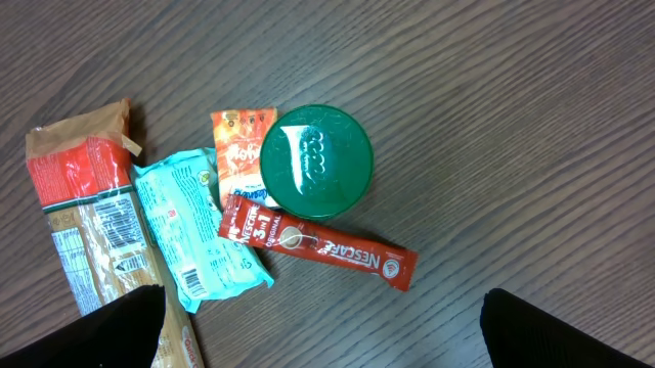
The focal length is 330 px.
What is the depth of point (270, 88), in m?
0.271
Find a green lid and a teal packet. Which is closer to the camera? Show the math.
Green lid: at (317, 151), depth: about 18.7 cm
Teal packet: at (217, 269), depth: about 26.1 cm
Comparison: 18.7 < 26.1
Answer: green lid
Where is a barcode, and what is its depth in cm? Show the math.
Location: (189, 275)
Edges: (188, 271), (198, 295)
Size in the image = sqrt((198 - 188)^2 + (295 - 271)^2) = 26 px
Actual size: about 2.2 cm
Distance = focal length * actual size / size in the image = 330 * 2.2 / 26 = 27.9 cm
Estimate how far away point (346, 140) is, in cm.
18.6
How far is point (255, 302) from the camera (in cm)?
28.3
